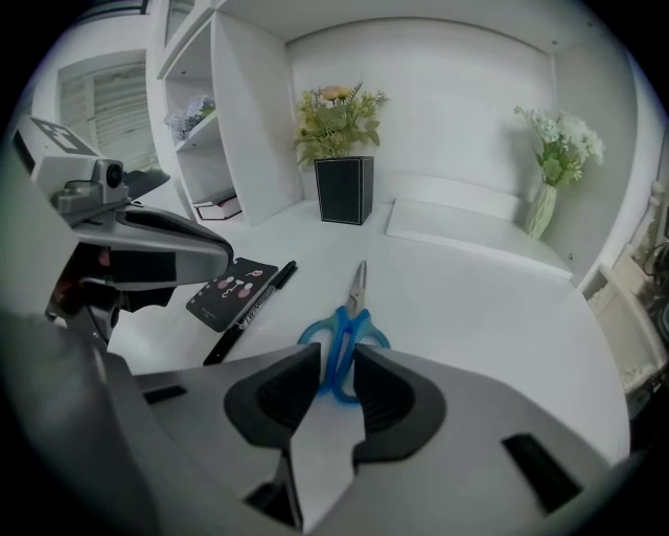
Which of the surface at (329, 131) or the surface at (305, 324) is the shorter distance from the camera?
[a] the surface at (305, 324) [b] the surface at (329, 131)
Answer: a
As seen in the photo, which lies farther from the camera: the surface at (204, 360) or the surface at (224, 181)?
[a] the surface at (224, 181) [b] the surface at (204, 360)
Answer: a
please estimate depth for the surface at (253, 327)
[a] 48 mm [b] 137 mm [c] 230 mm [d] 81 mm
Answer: b
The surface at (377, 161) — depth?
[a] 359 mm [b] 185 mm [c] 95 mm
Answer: a
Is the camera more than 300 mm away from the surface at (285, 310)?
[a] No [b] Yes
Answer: a
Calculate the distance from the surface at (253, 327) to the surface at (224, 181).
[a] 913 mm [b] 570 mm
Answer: b
